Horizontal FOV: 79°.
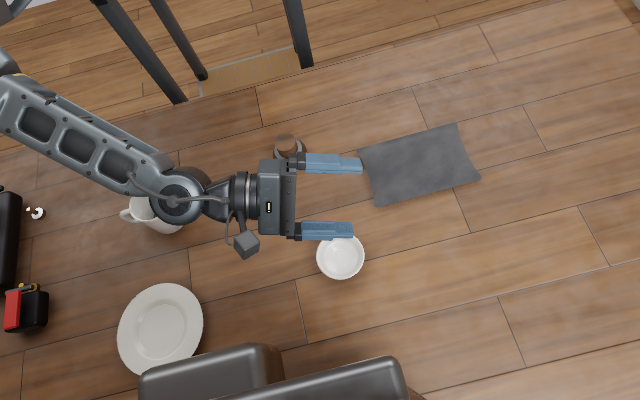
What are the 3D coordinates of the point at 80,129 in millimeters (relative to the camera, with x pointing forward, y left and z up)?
(463, 285, 84)

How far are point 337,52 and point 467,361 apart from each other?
180.2 centimetres

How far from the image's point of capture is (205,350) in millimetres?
718

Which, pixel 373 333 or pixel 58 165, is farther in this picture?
pixel 58 165

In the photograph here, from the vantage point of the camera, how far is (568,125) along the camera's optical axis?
79.4cm

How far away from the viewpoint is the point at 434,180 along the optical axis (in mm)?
774

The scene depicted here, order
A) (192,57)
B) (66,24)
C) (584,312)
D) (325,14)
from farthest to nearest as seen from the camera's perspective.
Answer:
(66,24) > (325,14) > (192,57) > (584,312)

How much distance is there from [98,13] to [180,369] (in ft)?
8.847

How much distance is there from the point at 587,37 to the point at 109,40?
8.112 feet

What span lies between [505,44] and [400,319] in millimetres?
664

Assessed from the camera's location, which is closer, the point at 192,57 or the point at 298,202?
the point at 298,202

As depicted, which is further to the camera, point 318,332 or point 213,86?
point 213,86

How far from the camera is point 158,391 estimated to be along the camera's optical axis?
51.0 centimetres

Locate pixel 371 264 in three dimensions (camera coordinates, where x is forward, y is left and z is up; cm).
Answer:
(73.8, -9.8, -12.2)

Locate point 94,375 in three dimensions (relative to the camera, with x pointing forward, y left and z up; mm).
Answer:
(726, 421, -328)

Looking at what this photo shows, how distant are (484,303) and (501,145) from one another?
325 mm

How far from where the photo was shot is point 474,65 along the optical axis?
2.883 feet

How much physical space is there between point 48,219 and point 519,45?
1132mm

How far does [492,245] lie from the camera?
723 mm

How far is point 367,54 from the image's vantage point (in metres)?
0.930

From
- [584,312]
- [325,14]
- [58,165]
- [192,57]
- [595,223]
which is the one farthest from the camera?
[325,14]

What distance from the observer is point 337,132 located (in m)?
0.858

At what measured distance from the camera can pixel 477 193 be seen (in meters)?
0.764
